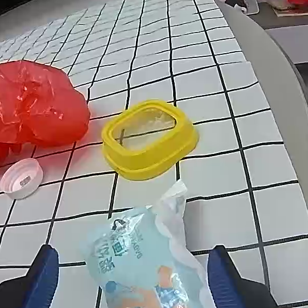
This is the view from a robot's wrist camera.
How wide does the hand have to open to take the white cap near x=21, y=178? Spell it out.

Four centimetres

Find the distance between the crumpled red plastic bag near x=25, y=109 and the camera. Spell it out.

Twenty-three centimetres

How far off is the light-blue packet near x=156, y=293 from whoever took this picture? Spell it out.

Thirteen centimetres

